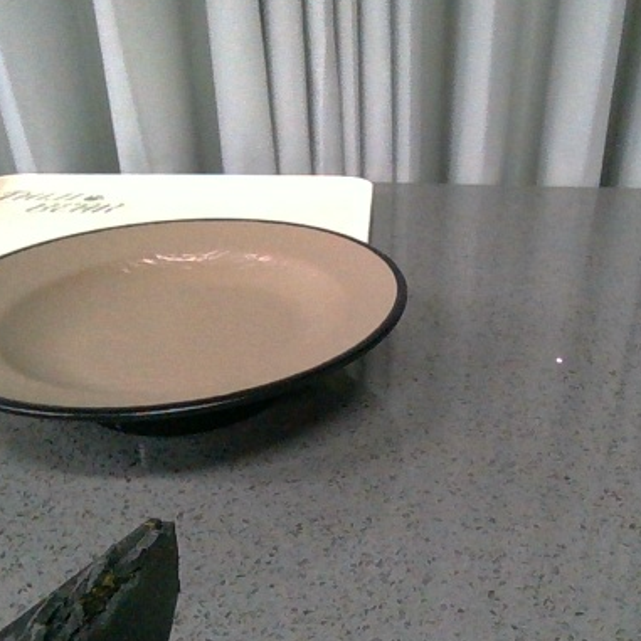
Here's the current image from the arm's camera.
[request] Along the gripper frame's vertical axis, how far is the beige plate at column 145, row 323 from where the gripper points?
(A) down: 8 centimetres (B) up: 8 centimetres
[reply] A
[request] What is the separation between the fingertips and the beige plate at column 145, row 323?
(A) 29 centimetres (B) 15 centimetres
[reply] A
